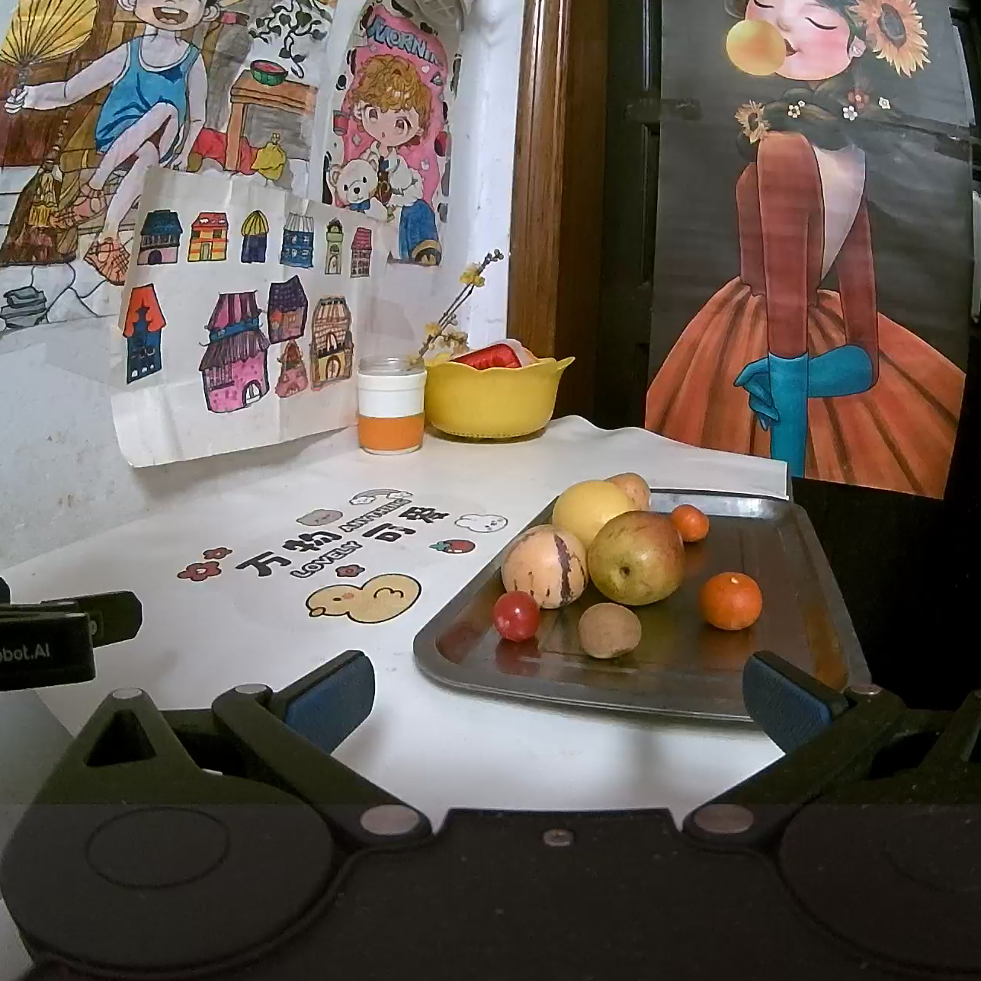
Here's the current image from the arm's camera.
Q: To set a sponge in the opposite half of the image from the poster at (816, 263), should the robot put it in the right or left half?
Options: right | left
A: left
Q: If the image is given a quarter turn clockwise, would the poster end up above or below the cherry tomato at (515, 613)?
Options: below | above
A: below
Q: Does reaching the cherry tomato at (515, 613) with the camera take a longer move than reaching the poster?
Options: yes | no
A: no
